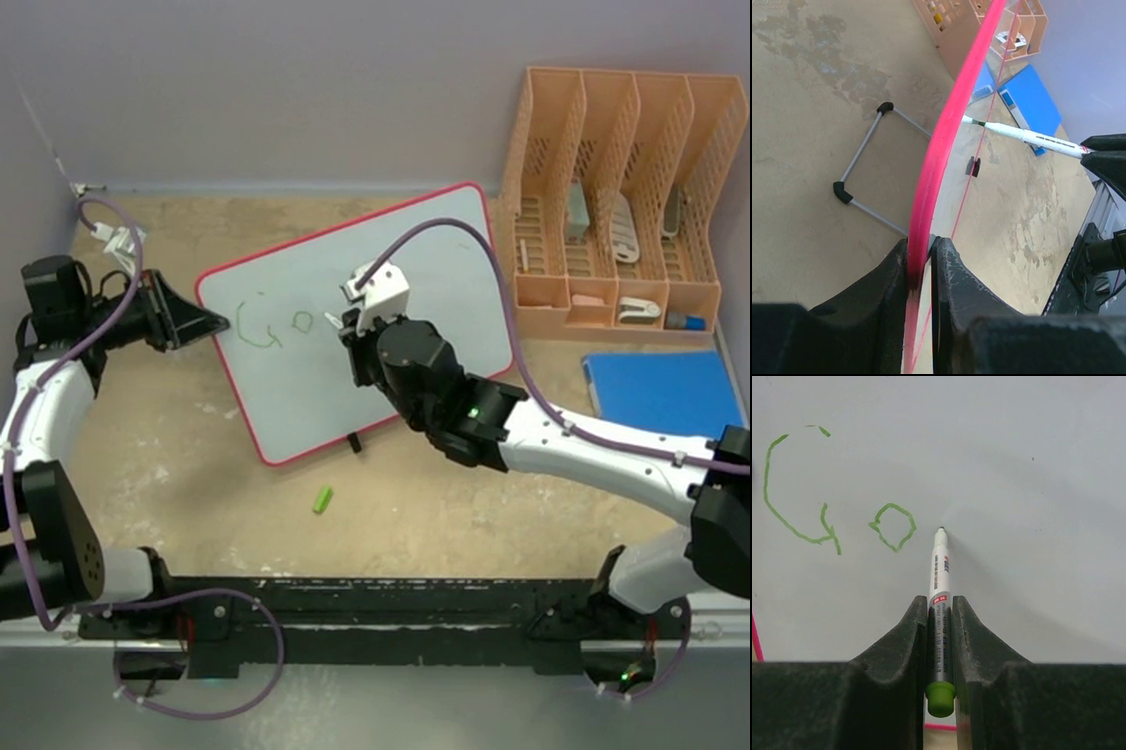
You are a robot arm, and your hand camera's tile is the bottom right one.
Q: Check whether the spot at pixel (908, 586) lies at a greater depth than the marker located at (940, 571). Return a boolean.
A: True
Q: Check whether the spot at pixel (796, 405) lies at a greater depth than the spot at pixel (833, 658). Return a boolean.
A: False
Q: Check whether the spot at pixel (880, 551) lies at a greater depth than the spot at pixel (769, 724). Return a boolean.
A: True
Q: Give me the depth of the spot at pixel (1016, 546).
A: 22.3 cm from the camera.
